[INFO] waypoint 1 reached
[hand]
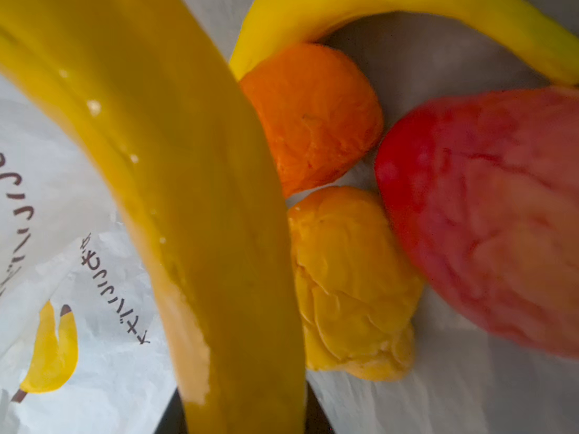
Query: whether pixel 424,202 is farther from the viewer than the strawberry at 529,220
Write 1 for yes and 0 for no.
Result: 1
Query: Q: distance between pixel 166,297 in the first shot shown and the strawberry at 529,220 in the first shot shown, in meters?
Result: 0.072 m
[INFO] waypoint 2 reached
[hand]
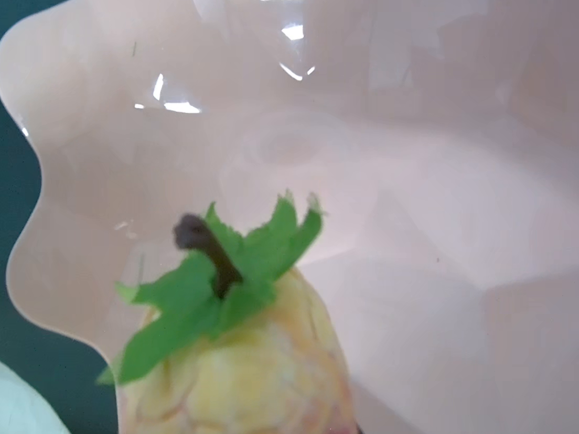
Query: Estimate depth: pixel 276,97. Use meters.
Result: 0.173 m
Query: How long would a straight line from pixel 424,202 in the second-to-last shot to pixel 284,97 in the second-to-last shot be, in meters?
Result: 0.052 m
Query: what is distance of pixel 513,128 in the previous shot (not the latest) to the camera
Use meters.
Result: 0.081 m
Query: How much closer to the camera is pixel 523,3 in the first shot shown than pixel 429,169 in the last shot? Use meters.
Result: 0.075 m
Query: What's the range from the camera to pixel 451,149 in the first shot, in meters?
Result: 0.092 m
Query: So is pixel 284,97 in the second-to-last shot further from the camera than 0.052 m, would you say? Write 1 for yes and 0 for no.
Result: 1
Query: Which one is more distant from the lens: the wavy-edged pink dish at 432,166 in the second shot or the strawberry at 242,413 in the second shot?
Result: the wavy-edged pink dish
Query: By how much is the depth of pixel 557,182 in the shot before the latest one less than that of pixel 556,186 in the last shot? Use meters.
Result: 0.062 m
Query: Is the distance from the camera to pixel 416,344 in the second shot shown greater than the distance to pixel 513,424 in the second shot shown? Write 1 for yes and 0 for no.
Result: 1
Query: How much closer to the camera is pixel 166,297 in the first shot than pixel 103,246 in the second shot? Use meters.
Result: 0.108 m
